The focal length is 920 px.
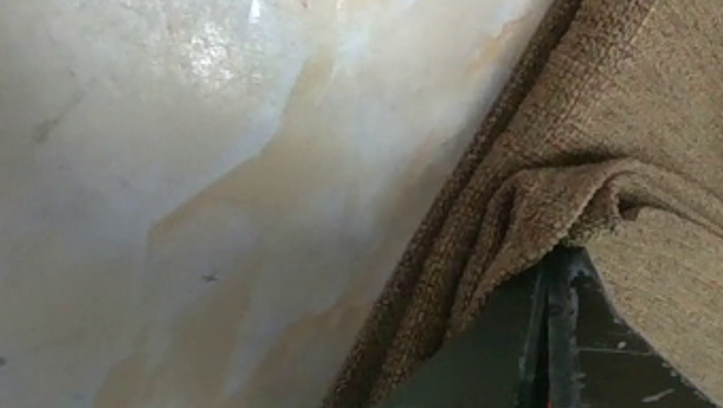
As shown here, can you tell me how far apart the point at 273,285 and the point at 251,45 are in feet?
0.106

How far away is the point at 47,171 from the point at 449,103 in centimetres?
5.4

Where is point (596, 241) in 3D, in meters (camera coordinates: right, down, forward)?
(0.040, 0.006, 0.151)

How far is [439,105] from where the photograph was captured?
127 millimetres

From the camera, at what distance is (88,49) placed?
9.4cm

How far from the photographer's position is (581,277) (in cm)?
12.2

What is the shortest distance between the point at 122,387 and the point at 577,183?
0.222 feet

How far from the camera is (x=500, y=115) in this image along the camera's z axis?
135 mm

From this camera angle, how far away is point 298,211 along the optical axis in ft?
0.392

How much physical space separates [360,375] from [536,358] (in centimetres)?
4.4

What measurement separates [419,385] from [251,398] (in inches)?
1.68

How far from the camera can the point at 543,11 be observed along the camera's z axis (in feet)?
0.436

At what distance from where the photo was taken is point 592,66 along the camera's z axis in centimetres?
13.6

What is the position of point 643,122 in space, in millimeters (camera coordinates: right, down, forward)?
(48, -14, 150)

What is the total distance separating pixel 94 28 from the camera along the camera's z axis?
0.094 m

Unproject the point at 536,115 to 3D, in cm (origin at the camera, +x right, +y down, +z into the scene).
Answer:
(2.6, -1.3, 13.6)

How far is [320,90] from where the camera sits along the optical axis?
0.113 meters

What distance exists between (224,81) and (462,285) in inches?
1.95
